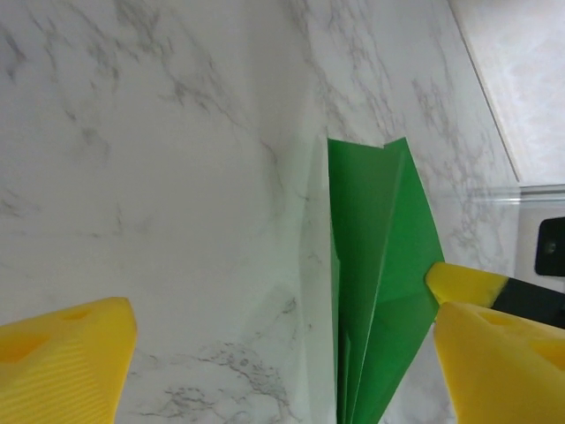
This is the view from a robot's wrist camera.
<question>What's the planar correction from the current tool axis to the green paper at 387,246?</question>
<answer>right 59 mm, down 44 mm</answer>
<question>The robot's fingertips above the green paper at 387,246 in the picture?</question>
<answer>no</answer>
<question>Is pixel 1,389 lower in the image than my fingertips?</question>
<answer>yes</answer>
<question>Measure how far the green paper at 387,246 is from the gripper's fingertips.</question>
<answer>122 mm</answer>
